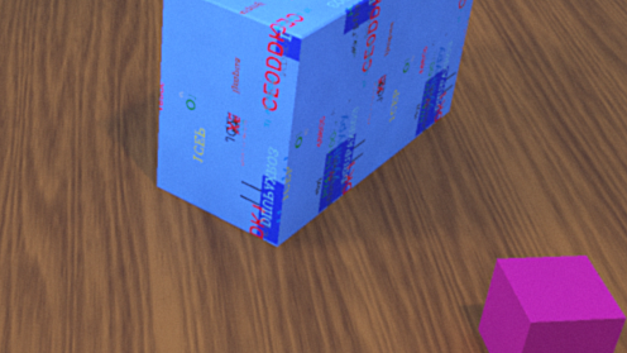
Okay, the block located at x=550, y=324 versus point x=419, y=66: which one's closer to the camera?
the block located at x=550, y=324
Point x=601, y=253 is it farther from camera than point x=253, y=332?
yes
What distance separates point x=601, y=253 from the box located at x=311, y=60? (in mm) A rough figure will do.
163 mm
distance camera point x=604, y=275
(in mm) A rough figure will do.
484 mm
